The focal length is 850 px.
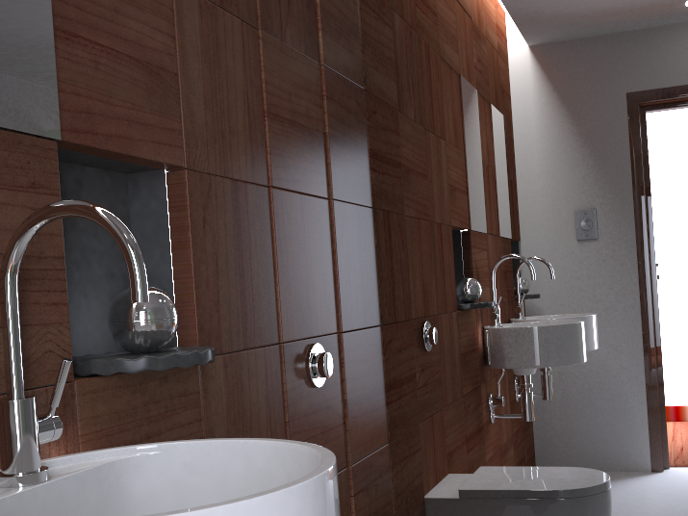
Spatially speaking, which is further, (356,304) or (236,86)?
(356,304)

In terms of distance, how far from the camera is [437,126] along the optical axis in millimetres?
2252

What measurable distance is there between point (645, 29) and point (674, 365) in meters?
0.82

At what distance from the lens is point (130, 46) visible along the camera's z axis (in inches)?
52.4

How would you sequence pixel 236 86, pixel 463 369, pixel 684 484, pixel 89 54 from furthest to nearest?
1. pixel 463 369
2. pixel 684 484
3. pixel 236 86
4. pixel 89 54

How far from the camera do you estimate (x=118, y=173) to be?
57.8 inches

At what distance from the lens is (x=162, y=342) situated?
4.11 ft

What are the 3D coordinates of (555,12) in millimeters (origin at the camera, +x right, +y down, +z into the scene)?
(531, -615, 2146)

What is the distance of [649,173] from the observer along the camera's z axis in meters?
2.06

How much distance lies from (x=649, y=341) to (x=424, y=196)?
26.8 inches

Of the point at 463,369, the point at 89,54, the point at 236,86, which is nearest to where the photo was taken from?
the point at 89,54

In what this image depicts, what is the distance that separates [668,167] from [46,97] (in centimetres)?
148

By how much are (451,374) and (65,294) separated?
129 centimetres

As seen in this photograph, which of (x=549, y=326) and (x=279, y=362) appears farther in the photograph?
(x=549, y=326)

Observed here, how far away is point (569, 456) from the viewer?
211 centimetres

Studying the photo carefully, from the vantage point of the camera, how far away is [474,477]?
7.21 feet

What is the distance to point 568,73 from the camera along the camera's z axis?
213 centimetres

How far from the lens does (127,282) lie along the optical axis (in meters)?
1.46

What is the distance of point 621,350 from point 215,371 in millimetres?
1083

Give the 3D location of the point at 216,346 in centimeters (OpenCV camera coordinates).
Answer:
(-22, 15, 149)

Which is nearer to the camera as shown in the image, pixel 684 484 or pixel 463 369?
pixel 684 484

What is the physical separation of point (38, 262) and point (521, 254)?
136 centimetres

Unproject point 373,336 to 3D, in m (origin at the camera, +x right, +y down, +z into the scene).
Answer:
(0.08, 0.21, 2.23)
